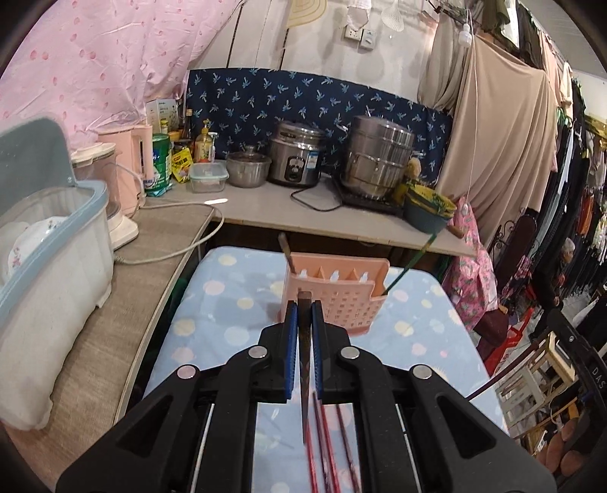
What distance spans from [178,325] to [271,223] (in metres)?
0.401

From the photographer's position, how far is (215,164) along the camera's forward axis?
850mm

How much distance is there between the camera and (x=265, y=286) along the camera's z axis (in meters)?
0.509

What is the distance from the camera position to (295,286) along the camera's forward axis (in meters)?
0.348

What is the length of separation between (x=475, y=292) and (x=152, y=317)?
4.159ft

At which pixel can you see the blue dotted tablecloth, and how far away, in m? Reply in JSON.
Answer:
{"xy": [213, 318], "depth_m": 0.404}

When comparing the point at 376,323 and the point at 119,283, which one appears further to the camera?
the point at 376,323

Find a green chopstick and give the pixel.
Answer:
[412,261]

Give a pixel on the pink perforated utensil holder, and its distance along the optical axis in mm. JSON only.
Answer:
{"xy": [337, 296], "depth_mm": 363}

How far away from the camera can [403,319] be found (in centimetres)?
48.8

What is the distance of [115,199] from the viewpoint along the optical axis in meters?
0.436

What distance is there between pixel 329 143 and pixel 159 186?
2.752ft

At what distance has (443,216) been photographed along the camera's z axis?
31.57 inches

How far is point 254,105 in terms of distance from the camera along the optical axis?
98.5cm

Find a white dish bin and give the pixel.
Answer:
[49,265]

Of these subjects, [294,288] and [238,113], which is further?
[238,113]

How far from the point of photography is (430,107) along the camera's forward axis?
1018 millimetres

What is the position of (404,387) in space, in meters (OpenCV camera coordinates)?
(0.033, 0.046, 0.061)

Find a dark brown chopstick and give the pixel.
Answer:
(304, 379)

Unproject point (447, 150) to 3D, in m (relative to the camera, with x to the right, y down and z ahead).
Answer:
(0.796, -0.532, 1.044)

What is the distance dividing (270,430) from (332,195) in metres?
0.893

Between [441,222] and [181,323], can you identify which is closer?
[181,323]
